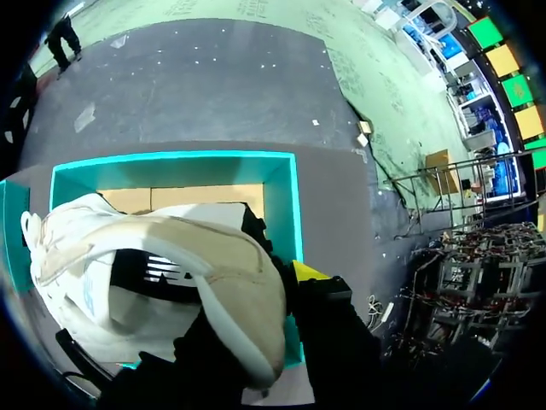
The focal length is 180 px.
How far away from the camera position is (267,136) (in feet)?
3.90

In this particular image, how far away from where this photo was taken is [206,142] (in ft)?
1.04

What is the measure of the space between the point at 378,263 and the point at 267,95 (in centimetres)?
170.6

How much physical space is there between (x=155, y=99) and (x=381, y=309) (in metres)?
2.76

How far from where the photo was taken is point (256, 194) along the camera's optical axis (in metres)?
0.33

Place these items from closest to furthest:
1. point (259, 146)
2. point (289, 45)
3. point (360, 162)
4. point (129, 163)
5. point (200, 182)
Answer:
point (129, 163) → point (200, 182) → point (259, 146) → point (360, 162) → point (289, 45)

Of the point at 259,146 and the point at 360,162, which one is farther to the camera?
the point at 360,162

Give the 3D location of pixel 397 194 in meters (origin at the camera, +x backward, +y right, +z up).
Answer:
(-1.552, 1.234, 0.027)

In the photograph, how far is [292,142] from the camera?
1.24 metres

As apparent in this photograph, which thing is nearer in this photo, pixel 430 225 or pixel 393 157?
pixel 393 157

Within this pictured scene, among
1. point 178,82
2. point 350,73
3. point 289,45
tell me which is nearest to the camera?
point 178,82

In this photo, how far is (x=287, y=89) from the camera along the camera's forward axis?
1.29 meters

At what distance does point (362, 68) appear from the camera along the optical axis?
168.8 centimetres

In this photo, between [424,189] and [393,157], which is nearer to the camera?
[393,157]

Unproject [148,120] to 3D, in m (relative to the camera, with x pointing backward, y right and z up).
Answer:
(-0.953, -0.910, 0.543)

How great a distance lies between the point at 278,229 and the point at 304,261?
0.14 m

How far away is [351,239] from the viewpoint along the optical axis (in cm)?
39.9

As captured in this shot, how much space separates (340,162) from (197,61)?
1.51 m

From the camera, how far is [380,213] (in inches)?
56.53

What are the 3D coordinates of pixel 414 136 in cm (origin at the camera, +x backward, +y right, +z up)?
(-185.4, 188.0, 83.2)

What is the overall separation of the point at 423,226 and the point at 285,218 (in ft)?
7.97

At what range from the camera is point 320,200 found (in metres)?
0.38

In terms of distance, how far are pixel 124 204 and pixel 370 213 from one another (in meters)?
0.56
